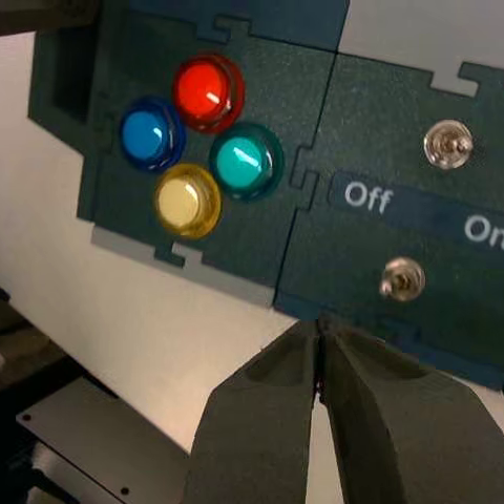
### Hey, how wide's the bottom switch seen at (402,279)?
0.017 m

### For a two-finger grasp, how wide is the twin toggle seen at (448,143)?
0.017 m

